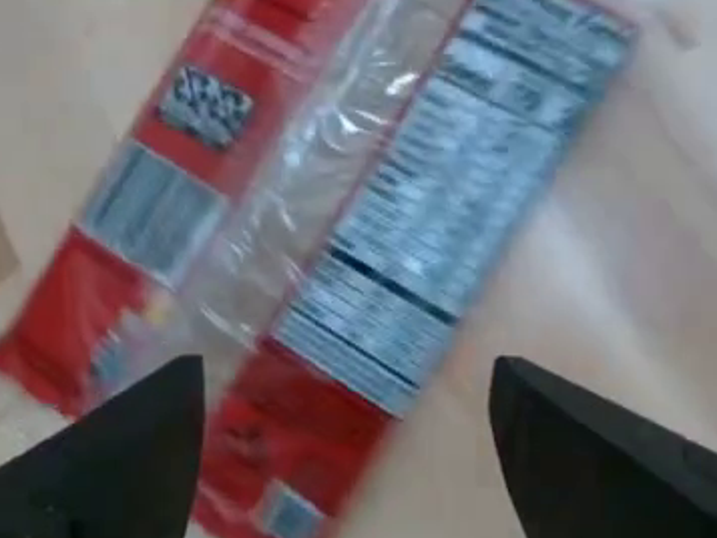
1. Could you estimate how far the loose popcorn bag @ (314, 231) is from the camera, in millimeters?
165 mm or so.
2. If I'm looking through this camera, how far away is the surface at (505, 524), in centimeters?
Somewhere near 15.0 cm.
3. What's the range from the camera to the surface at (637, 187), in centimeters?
That's 15.8 cm.
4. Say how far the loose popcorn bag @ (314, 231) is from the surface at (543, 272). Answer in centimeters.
Roughly 5.6 cm.
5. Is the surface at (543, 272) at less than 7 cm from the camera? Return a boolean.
false
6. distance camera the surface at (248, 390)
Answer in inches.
6.2 in, roughly.
